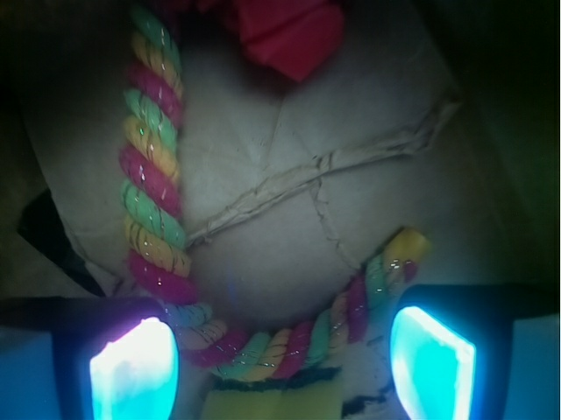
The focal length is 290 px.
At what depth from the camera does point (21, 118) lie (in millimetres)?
105

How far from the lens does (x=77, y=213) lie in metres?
0.108

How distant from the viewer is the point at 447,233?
120 millimetres

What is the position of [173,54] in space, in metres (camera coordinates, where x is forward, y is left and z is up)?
(0.099, 0.032, 0.056)

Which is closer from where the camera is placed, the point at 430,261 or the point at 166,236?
the point at 166,236

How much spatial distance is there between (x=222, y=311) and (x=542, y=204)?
5.61 inches

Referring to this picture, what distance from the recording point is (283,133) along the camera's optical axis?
0.115 metres

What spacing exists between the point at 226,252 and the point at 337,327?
2.09 inches

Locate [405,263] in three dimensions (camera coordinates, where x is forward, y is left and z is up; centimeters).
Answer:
(11.0, -5.3, -1.9)

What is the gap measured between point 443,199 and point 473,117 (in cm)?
3.4

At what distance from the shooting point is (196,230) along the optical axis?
11.3 cm

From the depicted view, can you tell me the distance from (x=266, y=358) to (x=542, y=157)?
0.136m

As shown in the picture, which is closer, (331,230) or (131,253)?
(131,253)

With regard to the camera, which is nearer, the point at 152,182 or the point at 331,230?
the point at 152,182

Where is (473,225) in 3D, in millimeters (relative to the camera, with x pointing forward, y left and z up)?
(118, -88, -5)

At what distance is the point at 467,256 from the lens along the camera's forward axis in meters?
0.121

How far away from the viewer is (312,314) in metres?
0.124

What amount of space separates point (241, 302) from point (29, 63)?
127 mm

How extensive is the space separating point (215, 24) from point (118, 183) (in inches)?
2.84

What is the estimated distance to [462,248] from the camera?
0.121 meters

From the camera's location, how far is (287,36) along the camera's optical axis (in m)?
0.076
